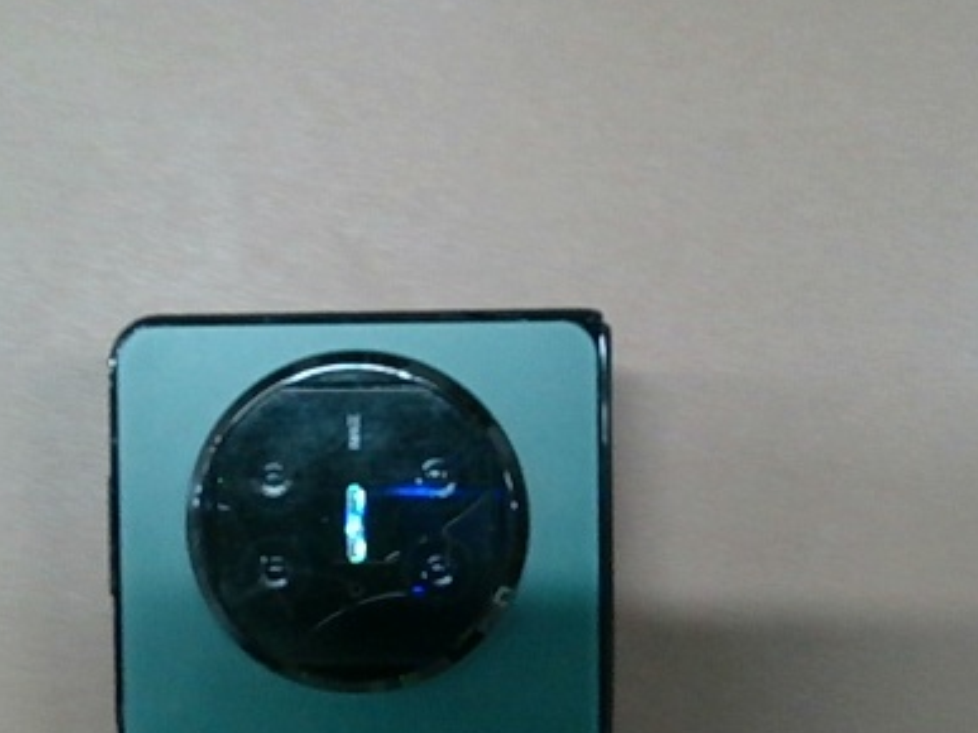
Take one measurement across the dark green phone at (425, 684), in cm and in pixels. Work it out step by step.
Real size ≈ 6.5 cm
Endpoints: (119, 687), (606, 683)
Size in pixels = √((606 - 119)² + (687 - 683)²) = 487 px
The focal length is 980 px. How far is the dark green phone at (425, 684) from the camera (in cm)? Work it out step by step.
Depth = focal length × real size / size in pixels = 980 × 6.5 / 487 = 13.1 cm
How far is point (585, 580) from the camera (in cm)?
12.8
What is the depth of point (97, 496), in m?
0.165
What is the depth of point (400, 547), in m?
0.124
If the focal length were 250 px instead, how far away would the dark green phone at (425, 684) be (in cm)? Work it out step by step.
Depth = focal length × real size / size in pixels = 250 × 6.5 / 487 = 3.3 cm
